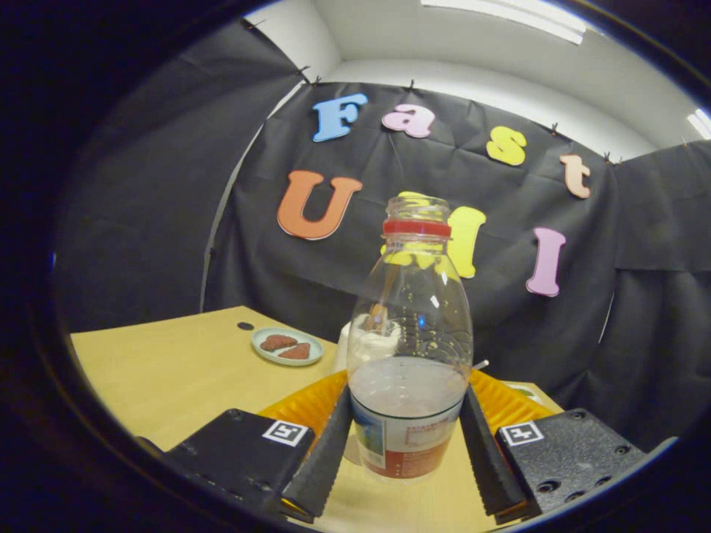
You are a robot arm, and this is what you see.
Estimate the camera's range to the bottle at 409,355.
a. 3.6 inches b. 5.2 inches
a
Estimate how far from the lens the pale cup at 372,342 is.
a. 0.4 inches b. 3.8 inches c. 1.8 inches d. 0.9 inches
b
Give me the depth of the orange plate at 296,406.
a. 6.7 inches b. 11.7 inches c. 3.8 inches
c
